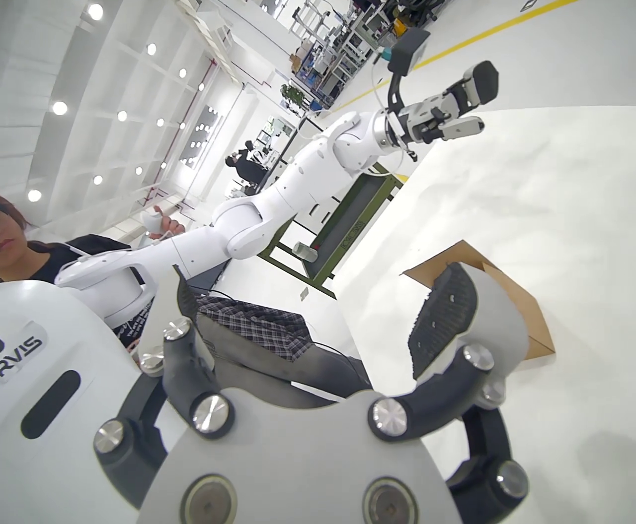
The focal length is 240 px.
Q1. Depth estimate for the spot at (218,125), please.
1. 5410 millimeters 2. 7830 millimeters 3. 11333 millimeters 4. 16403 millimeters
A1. 1

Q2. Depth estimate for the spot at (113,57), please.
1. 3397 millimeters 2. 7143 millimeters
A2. 1

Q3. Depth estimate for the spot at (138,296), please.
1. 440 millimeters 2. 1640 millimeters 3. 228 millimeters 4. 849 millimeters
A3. 1

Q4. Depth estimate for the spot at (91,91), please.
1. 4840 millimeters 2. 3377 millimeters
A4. 2

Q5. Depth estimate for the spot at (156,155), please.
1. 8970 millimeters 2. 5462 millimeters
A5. 2

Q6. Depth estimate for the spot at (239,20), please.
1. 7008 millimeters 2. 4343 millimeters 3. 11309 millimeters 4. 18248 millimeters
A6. 2

